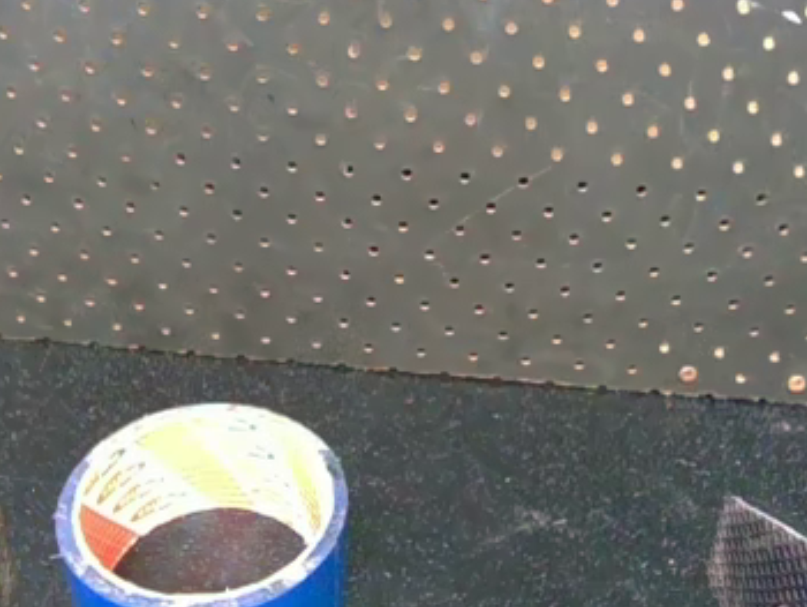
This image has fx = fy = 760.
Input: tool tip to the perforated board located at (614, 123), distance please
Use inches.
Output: 10.1 in
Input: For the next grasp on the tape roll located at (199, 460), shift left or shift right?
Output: Left
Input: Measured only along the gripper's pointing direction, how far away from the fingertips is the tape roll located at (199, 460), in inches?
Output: 5.4 in
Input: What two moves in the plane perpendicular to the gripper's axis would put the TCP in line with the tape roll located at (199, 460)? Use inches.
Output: Left by 2.5 in and down by 4.5 in
